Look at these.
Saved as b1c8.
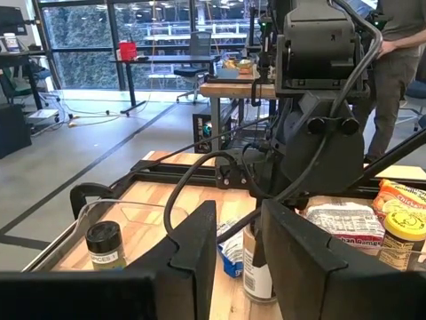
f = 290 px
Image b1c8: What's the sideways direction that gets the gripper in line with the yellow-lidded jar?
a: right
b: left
a: right
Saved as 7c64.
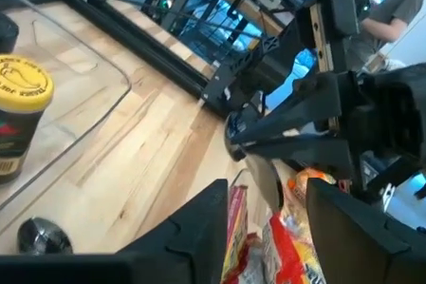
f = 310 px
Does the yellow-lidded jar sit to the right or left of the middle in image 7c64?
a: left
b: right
a: left
